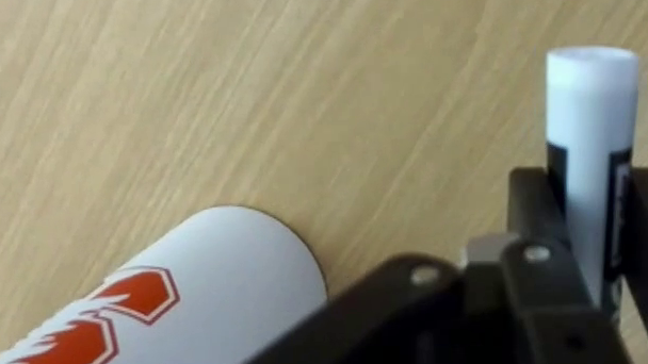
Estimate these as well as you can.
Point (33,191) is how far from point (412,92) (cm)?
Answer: Roughly 23.2 centimetres.
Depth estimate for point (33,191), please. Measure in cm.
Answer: Roughly 46.3 centimetres.
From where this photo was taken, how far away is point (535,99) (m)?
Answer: Roughly 0.329 metres.
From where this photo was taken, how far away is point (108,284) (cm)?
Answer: Roughly 34.5 centimetres.
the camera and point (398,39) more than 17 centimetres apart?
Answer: Yes.
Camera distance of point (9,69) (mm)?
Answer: Roughly 440 millimetres.
